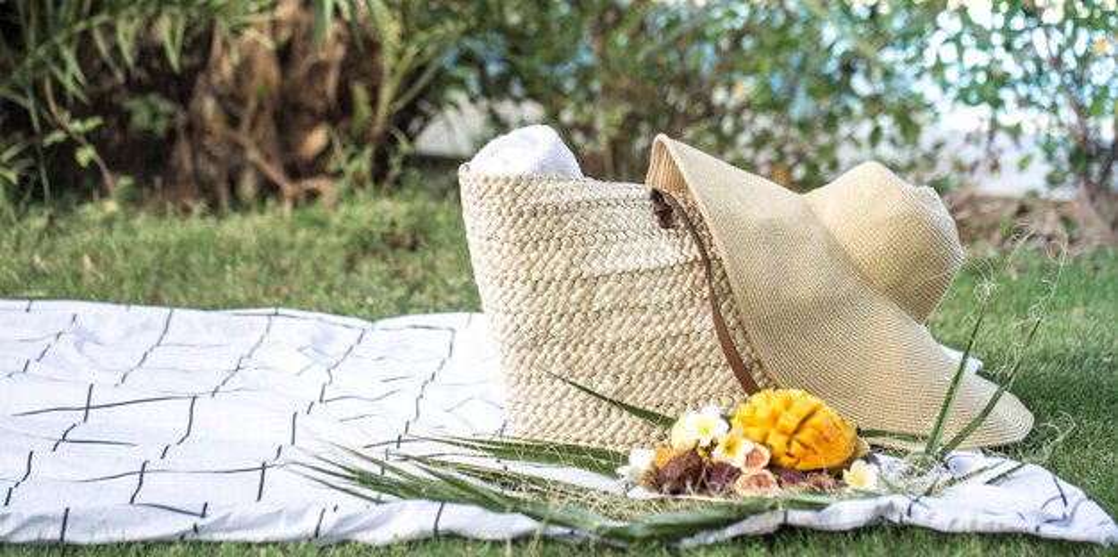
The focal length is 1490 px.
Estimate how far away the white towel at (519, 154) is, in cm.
269.1
